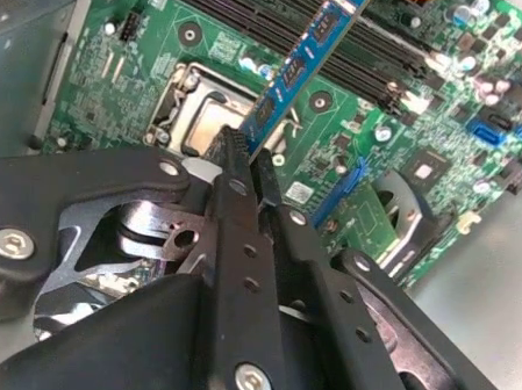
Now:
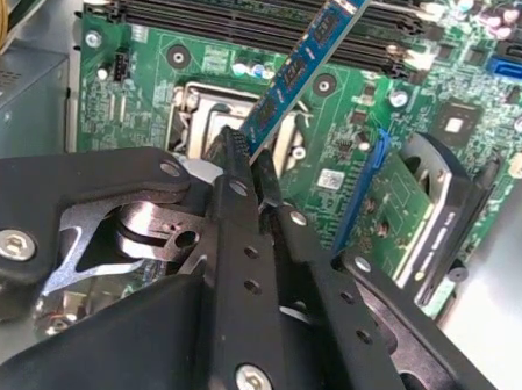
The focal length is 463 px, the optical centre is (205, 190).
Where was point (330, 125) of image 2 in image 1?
[314, 142]
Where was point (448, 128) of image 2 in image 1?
[417, 172]
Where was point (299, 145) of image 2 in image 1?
[280, 153]
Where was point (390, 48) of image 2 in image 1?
[391, 84]
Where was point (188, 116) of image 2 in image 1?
[183, 96]
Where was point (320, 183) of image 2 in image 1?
[288, 194]
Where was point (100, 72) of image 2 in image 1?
[108, 26]
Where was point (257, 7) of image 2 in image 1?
[280, 8]
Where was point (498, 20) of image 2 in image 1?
[490, 87]
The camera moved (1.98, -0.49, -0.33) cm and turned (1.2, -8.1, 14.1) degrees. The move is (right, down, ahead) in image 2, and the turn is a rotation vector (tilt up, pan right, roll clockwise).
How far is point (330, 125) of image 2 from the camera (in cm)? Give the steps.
Match in image 1: (314, 142)
Lens distortion: small
With the camera's turn undone = (314, 142) rotated by (-1.2, 8.1, -14.1) degrees = (370, 116)
Disparity in x = 370 − 330 = 40 px
Pixels from centre = 370 − 205 = 165 px
Depth = (focal length × move right − pixels from centre × move ahead) / disparity = (463 × 1.98 − 165 × (-0.33)) / 40 = (916.74 − (-54.45)) / 40 = 971.19 / 40 = 24.3 cm
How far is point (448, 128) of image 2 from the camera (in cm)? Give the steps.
Match in image 1: (417, 172)
Lens distortion: small
With the camera's turn undone = (417, 172) rotated by (-1.2, 8.1, -14.1) degrees = (490, 117)
Disparity in x = 490 − 448 = 42 px
Pixels from centre = 490 − 205 = 285 px
Depth = (focal length × move right − pixels from centre × move ahead) / disparity = (463 × 1.98 − 285 × (-0.33)) / 42 = (916.74 − (-94.05)) / 42 = 1010.79 / 42 = 24.1 cm
